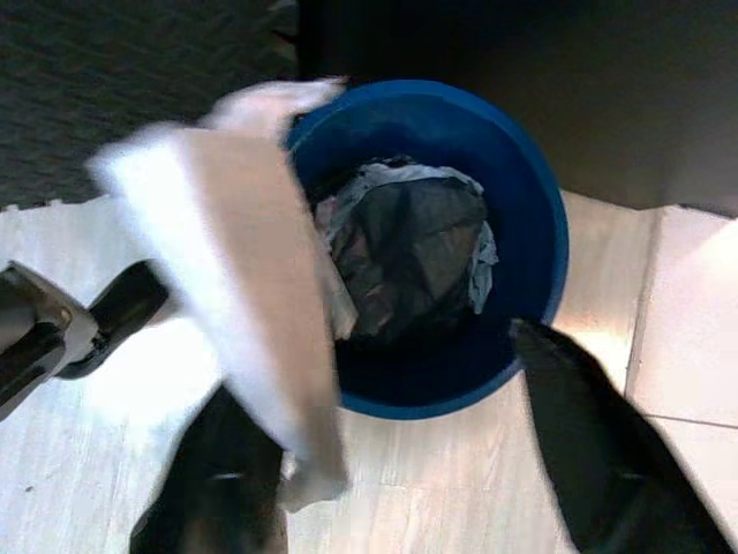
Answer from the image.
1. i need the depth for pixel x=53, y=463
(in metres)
0.603 metres from the camera.
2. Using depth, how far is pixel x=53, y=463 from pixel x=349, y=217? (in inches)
That's roughly 19.8 inches.
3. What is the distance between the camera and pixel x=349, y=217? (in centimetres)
It's roughly 52.9 centimetres from the lens.
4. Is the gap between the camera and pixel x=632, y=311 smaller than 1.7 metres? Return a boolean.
true
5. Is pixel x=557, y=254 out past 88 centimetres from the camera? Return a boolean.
false
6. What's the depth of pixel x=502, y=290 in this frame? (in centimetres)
52.7 centimetres, roughly.
